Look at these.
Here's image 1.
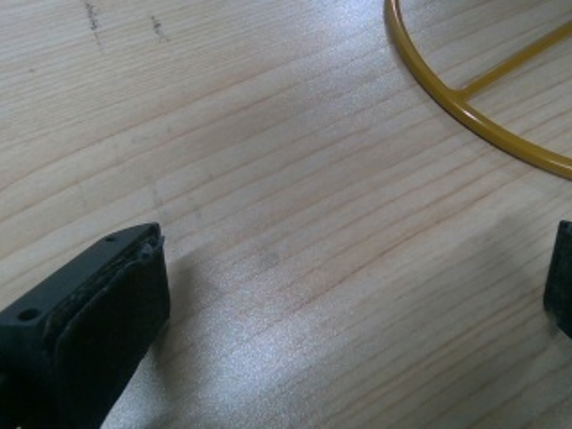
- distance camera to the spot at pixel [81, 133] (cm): 16.6
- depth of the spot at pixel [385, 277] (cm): 13.2
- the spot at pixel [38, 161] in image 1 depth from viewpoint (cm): 16.1
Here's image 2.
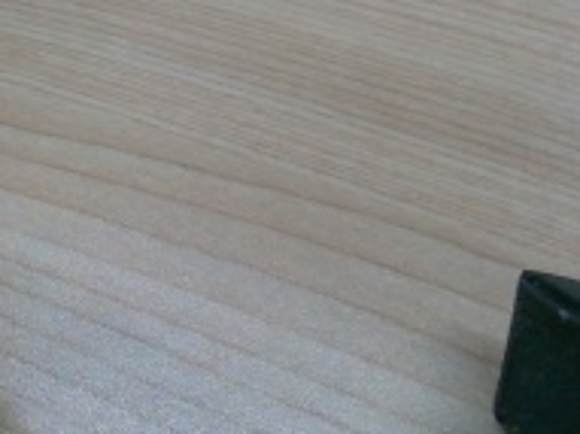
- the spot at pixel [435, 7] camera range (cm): 15.8
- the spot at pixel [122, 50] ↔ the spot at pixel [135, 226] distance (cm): 4.7
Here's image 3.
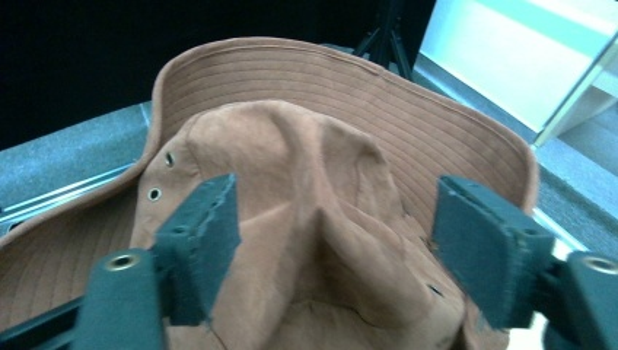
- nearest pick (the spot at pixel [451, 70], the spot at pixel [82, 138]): spot at pixel [82, 138]
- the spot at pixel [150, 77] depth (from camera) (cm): 126.0
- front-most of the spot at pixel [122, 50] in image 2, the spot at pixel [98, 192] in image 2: spot at pixel [98, 192] in image 2
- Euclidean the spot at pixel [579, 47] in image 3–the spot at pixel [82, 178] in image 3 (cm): 189.3
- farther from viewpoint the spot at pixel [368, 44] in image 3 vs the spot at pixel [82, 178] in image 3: spot at pixel [368, 44] in image 3
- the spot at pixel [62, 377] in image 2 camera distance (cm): 10.6
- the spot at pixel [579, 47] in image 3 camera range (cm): 109.0
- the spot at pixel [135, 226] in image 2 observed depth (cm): 12.3
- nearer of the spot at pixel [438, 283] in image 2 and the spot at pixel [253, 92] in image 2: spot at pixel [438, 283] in image 2
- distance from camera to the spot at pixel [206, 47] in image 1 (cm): 18.4
